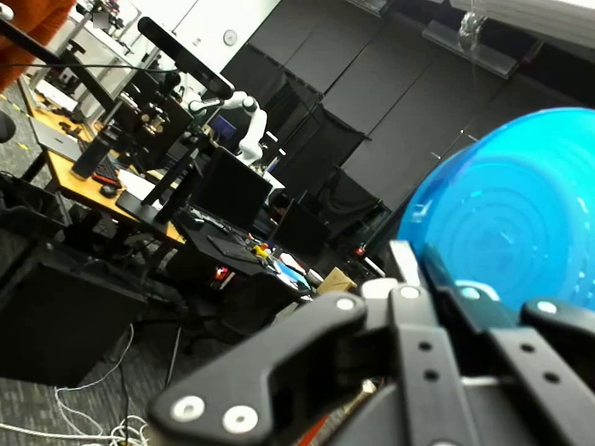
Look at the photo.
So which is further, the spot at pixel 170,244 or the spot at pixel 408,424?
spot at pixel 170,244
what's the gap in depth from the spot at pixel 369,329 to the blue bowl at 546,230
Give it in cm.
7.5
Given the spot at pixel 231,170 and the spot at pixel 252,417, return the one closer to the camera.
spot at pixel 252,417
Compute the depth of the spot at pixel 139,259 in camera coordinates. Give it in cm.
253.9
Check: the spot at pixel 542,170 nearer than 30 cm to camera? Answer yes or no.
Yes
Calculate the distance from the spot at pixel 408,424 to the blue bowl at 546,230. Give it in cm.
15.5
